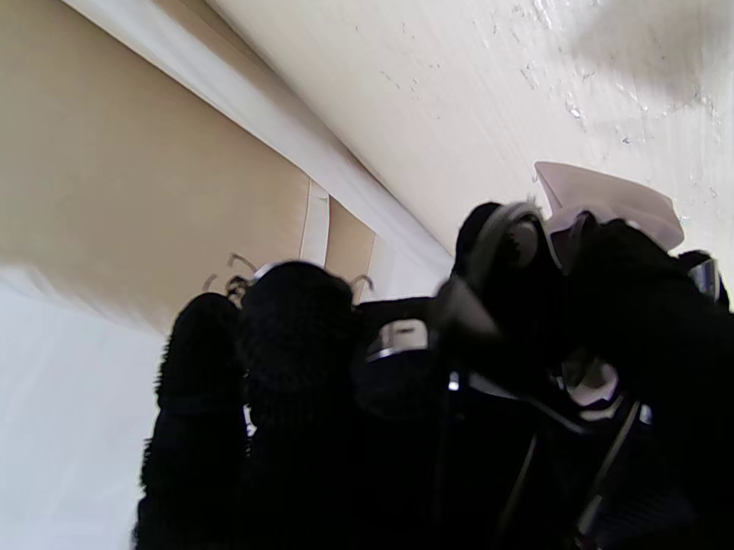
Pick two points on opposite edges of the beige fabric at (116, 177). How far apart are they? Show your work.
True size ≈ 20.7 cm
Edges: (83, 307), (146, 62)
Size in the image = sqrt((146 - 83)^2 + (307 - 62)^2) = 253 px
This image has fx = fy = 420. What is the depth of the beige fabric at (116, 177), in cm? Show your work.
Depth = focal length * true size / size in the image = 420 * 20.7 / 253 = 34.4 cm
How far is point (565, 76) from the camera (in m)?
0.291
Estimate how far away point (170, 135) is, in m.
0.362
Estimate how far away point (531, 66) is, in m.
0.296
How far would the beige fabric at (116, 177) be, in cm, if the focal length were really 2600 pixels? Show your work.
Depth = focal length * true size / size in the image = 2600 * 20.7 / 253 = 212.7 cm
